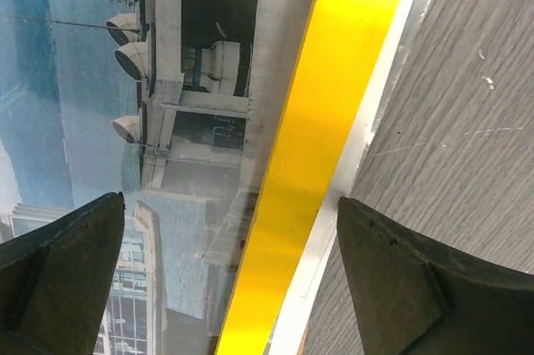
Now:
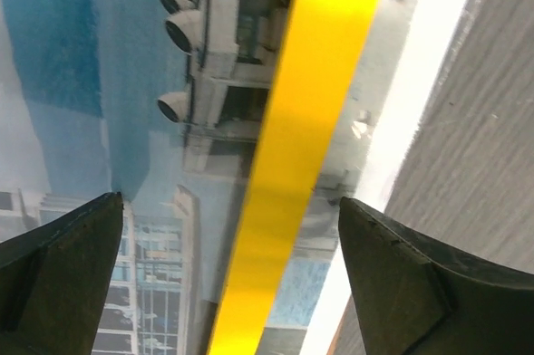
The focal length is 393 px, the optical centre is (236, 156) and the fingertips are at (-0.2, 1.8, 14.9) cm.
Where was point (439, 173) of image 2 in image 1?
[392, 198]
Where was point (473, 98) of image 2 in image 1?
[420, 127]
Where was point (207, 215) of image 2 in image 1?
[166, 229]
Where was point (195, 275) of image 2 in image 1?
[159, 285]
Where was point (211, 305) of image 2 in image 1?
[177, 313]
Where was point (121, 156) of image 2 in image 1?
[83, 172]
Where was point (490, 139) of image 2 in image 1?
[441, 167]
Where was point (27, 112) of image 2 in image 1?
out of view
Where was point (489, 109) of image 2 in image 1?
[437, 138]
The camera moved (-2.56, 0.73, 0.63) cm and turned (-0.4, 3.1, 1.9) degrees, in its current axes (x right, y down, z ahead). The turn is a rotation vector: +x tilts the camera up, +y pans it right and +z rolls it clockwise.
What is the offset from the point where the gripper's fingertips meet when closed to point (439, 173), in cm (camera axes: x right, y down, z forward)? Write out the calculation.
Same point in image 1: (392, 198)
Lens distortion: small
Without the rotation = (392, 198) rotated by (0.4, -3.1, -1.9) degrees = (369, 190)
Shift in x = 369 - 439 = -70 px
Pixels from centre = 369 - 236 = 133 px
Depth = (focal length * move right - pixels from centre * move ahead) / shift = (393 * (-2.56) - 133 * 0.63) / (-70) = (-1006.08 - 83.79) / (-70) = -1089.87 / (-70) = 15.6 cm
Right of the camera = (x - centre x) * depth / focal length = (439 - 236) * 15.6 / 393 = 8.1 cm
Down from the camera = (y - centre y) * depth / focal length = (173 - 156) * 15.6 / 393 = 0.7 cm
Offset = (right, down, depth) - fingertips = (8.1, 0.7, 15.6) - (-0.2, 1.8, 14.9) = (8.3, -1.1, 0.7) cm
Between the fingers? no
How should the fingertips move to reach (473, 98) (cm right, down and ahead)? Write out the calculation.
Same point in image 1: (420, 127)
Lens distortion: small
Without the rotation = (420, 127) rotated by (0.4, -3.1, -1.9) degrees = (394, 119)
Shift in x = 394 - 473 = -79 px
Pixels from centre = 394 - 236 = 158 px
Depth = (focal length * move right - pixels from centre * move ahead) / shift = (393 * (-2.56) - 158 * 0.63) / (-79) = (-1006.08 - 99.54) / (-79) = -1105.62 / (-79) = 14.0 cm
Right of the camera = (x - centre x) * depth / focal length = (473 - 236) * 14.0 / 393 = 8.4 cm
Down from the camera = (y - centre y) * depth / focal length = (98 - 156) * 14.0 / 393 = -2.1 cm
Offset = (right, down, depth) - fingertips = (8.4, -2.1, 14.0) - (-0.2, 1.8, 14.9) = (8.6, -3.9, -0.9) cm
Between the fingers? no
